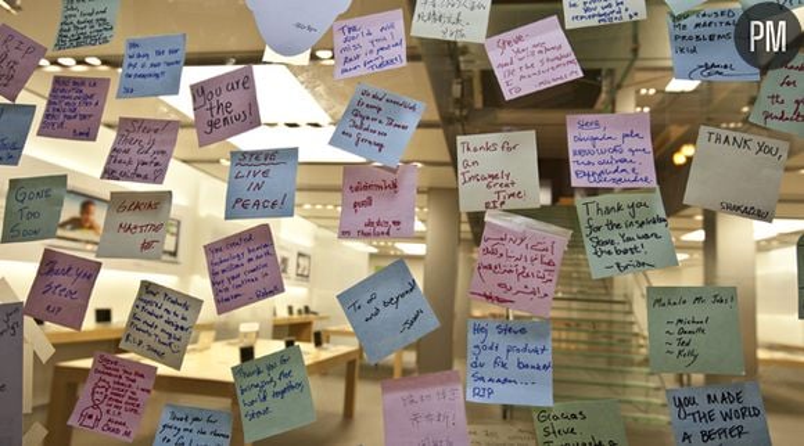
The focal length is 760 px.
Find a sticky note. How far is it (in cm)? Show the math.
Pixel: (519, 262)
Opposite edges: (512, 309), (526, 218)
Span in pixels = √((526 - 512)² + (309 - 218)²) = 92 px
True span ≈ 8.3 cm
Distance from the camera = focal length · true span / span in pixels = 760 · 8.3 / 92 = 68.6 cm
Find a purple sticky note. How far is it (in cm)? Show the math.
Pixel: (532, 58)
Opposite edges: (491, 64), (574, 53)
Span in pixels = √((574 - 491)² + (64 - 53)²) = 84 px
True span ≈ 7.8 cm
Distance from the camera = focal length · true span / span in pixels = 760 · 7.8 / 84 = 70.6 cm
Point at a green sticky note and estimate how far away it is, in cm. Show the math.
Pixel: (695, 330)
Opposite edges: (648, 306), (742, 355)
Span in pixels = √((742 - 648)² + (355 - 306)²) = 106 px
True span ≈ 9.2 cm
Distance from the camera = focal length · true span / span in pixels = 760 · 9.2 / 106 = 66.0 cm
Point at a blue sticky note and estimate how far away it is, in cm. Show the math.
Pixel: (387, 310)
Opposite edges: (372, 363), (404, 261)
Span in pixels = √((404 - 372)² + (363 - 261)²) = 107 px
True span ≈ 9.8 cm
Distance from the camera = focal length · true span / span in pixels = 760 · 9.8 / 107 = 69.6 cm
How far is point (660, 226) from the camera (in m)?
0.66
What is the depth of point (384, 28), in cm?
72.2
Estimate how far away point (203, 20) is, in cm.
90.6
